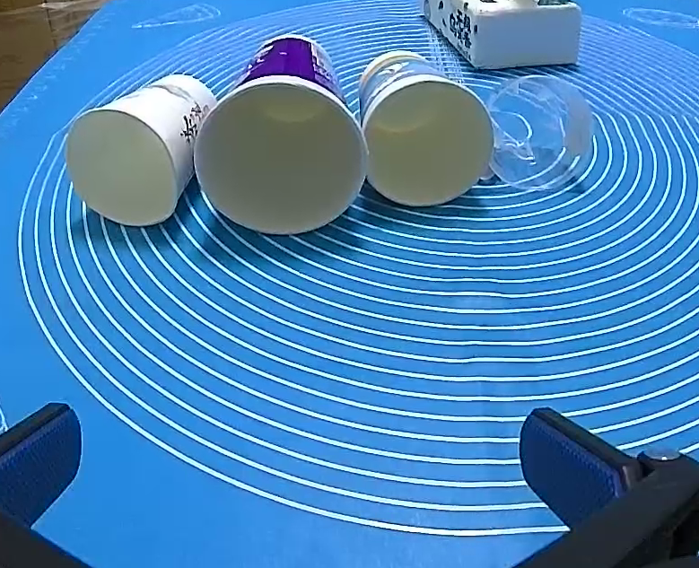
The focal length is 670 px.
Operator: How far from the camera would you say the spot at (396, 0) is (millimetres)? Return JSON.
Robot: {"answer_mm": 597}
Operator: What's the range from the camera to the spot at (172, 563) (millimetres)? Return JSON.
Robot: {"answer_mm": 202}
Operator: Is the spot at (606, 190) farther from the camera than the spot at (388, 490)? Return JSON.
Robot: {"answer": true}
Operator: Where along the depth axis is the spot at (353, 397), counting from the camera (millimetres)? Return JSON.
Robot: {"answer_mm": 255}
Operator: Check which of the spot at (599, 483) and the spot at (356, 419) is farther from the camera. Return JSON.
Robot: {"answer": "spot at (356, 419)"}
